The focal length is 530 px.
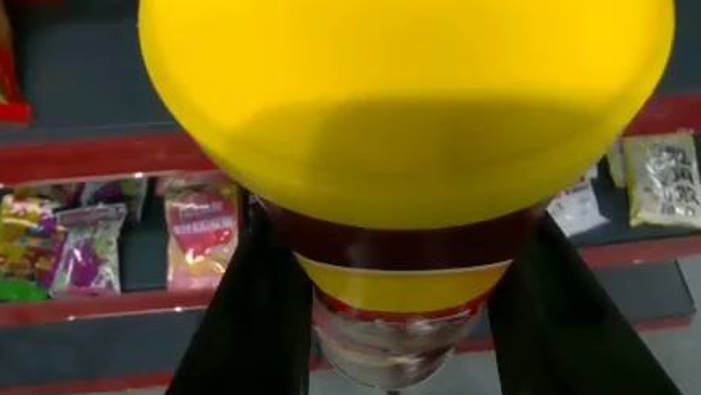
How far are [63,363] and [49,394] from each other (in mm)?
67

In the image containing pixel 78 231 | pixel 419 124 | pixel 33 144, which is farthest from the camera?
pixel 78 231

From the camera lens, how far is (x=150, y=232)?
0.85 metres

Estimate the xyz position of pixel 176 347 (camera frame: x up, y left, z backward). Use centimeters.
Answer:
(-32.6, 37.9, -115.7)

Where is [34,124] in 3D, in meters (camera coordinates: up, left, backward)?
(0.062, 0.269, -0.447)

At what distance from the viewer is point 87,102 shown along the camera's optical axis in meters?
0.46

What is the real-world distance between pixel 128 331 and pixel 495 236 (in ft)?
4.12

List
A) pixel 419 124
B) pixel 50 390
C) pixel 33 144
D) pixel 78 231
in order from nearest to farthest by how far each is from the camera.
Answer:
pixel 419 124 → pixel 33 144 → pixel 78 231 → pixel 50 390

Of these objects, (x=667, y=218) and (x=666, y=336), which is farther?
(x=666, y=336)

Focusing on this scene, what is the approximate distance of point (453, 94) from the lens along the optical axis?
5.2 cm

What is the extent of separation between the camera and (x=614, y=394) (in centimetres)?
6.3

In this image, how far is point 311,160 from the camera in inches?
2.06

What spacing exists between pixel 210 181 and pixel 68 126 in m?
0.40

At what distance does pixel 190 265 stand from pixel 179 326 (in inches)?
16.94

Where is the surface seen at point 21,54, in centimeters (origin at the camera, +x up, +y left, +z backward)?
(13.4, 30.8, -48.8)

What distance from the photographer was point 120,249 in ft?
2.73

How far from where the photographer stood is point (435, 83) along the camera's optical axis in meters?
0.05

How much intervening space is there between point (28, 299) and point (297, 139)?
34.94 inches

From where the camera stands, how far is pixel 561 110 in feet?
0.17

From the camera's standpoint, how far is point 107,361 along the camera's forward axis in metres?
1.15

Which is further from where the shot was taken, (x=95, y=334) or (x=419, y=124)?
(x=95, y=334)

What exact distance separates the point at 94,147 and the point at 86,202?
0.47 m

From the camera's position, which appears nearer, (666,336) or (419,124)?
(419,124)
